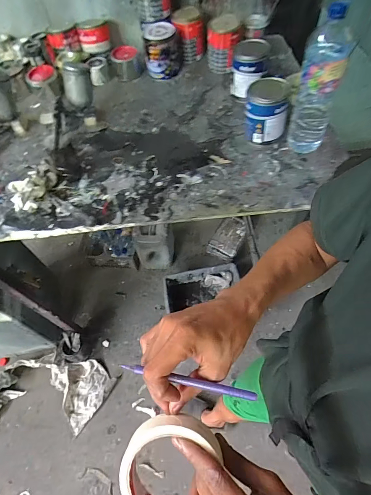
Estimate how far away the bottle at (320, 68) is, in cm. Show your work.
Opposite edges: (345, 0), (296, 153)
Physical size ≈ 36.9 cm
Apparent size = √((345 - 296)² + (153 - 0)²) = 161 px
Focal length ≈ 300 px
Distance from the camera = focal length · physical size / apparent size = 300 · 36.9 / 161 = 68.8 cm
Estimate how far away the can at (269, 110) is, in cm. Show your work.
Opposite edges: (268, 76), (265, 144)
Physical size ≈ 18.2 cm
Apparent size = √((268 - 265)² + (144 - 76)²) = 68 px
Distance from the camera = focal length · physical size / apparent size = 300 · 18.2 / 68 = 80.3 cm
